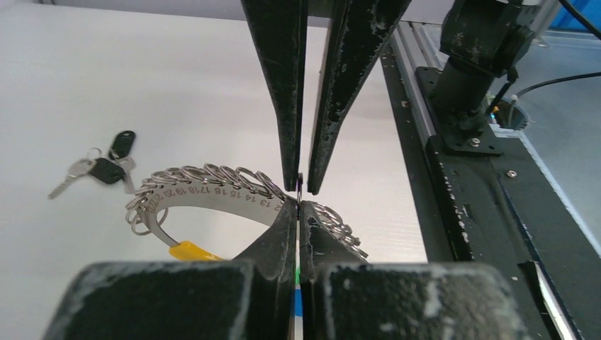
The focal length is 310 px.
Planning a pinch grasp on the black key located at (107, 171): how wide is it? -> 2.3 cm wide.
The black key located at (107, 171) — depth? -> The black key located at (107, 171) sits about 30.8 cm away.
